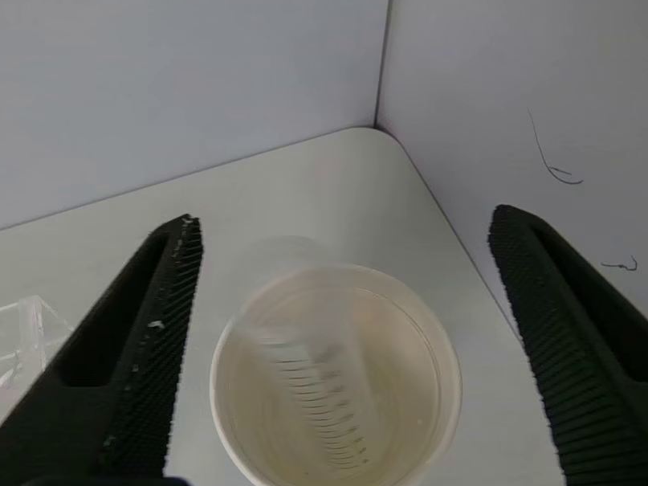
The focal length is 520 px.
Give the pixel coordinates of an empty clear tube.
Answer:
(309, 363)

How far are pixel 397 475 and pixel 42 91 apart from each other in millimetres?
224

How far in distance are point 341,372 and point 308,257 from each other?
0.381 ft

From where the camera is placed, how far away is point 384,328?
0.181 metres

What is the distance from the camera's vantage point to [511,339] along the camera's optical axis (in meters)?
0.268

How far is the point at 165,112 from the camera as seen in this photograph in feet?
0.906

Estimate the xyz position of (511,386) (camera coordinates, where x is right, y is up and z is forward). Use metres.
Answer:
(0.091, -0.070, 0.255)

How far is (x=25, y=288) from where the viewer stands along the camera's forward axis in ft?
0.920

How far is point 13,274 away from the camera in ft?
0.936

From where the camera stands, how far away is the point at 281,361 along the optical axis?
181 mm

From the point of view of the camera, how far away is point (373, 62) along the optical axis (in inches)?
11.98

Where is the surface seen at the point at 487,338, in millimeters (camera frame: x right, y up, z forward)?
(82, -49, 268)

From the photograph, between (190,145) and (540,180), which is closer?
(540,180)

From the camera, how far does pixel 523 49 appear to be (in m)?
0.192

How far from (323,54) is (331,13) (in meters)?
0.024

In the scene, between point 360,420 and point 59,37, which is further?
point 59,37

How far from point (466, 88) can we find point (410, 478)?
165 millimetres

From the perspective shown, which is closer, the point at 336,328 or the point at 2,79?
the point at 336,328
